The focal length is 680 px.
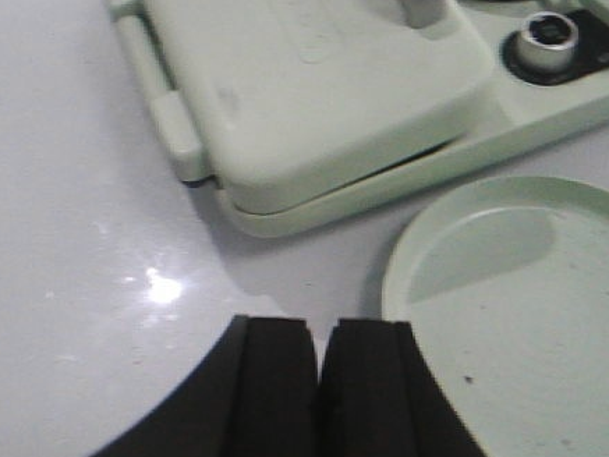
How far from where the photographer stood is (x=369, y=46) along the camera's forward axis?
37.0 centimetres

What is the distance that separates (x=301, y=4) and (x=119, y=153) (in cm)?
17.5

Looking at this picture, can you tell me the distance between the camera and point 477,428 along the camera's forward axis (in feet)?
1.179

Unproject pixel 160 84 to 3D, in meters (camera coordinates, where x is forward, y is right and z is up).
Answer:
(0.402, -0.084, 0.085)

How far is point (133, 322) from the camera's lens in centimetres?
41.4

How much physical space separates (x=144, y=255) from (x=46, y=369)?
0.087 meters

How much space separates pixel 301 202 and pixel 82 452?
179 mm

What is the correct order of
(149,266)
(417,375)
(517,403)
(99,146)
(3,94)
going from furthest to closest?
(3,94) → (99,146) → (149,266) → (517,403) → (417,375)

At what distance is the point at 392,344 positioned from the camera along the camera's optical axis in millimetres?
107

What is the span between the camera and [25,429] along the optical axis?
0.386 metres

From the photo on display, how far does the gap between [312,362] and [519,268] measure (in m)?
0.328

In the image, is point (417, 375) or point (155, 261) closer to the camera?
point (417, 375)

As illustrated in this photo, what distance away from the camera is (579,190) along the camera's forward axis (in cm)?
41.5

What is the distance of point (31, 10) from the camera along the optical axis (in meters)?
0.568

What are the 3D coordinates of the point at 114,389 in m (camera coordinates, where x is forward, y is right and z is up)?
(0.394, -0.107, -0.091)

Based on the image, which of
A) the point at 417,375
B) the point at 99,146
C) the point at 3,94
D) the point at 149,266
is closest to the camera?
the point at 417,375

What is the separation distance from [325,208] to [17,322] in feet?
0.654

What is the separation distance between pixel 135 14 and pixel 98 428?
251 millimetres

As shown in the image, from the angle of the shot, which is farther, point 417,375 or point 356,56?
point 356,56

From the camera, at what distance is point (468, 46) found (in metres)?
0.361

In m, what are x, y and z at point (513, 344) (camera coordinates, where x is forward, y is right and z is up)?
(0.381, 0.117, -0.065)

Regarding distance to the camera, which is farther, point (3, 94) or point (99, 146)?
point (3, 94)

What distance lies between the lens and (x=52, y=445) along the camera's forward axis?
0.381 meters
